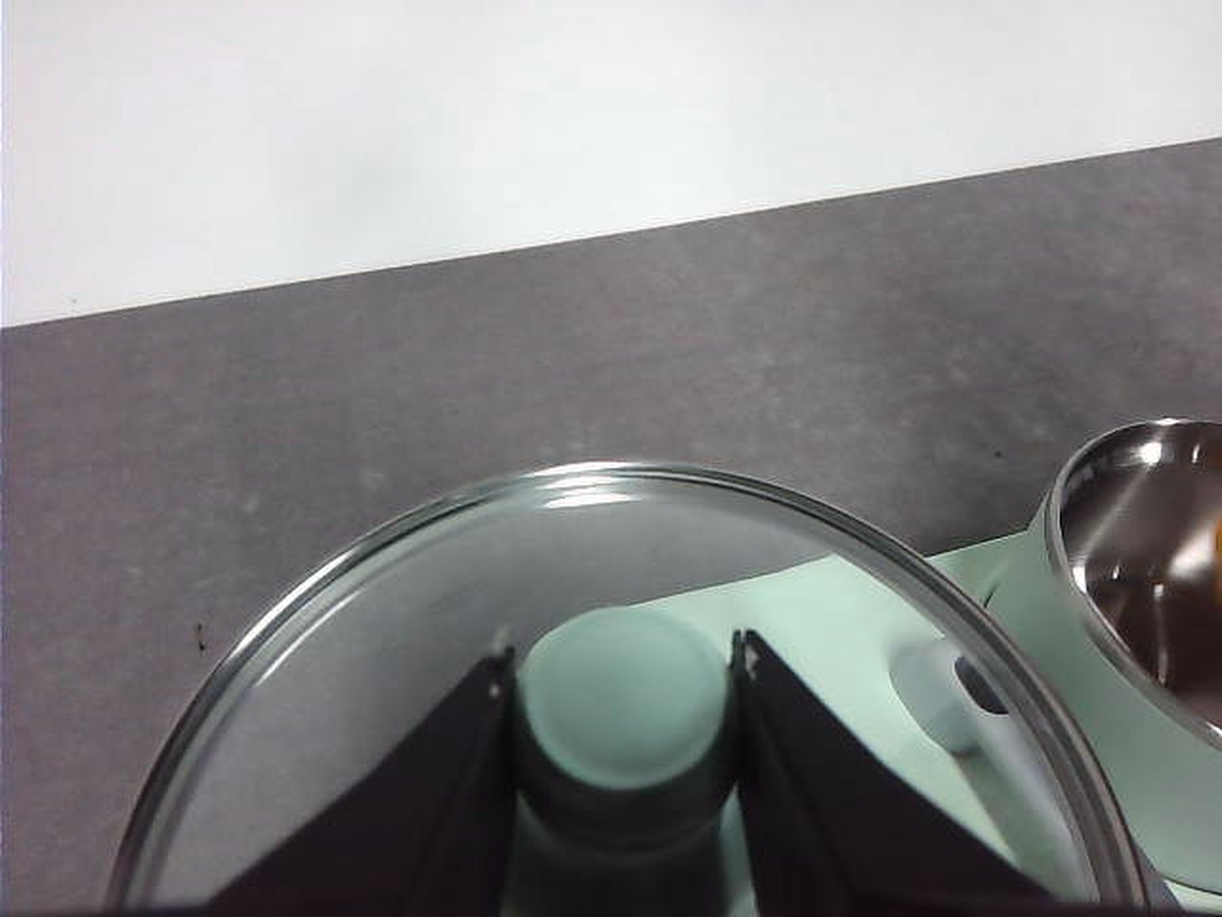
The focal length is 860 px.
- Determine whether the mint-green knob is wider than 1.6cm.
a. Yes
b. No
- a.
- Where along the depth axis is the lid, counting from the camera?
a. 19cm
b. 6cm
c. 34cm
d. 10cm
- a.
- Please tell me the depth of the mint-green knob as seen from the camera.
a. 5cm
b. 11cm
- b.
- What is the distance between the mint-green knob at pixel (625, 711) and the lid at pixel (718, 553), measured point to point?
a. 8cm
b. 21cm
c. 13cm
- a.
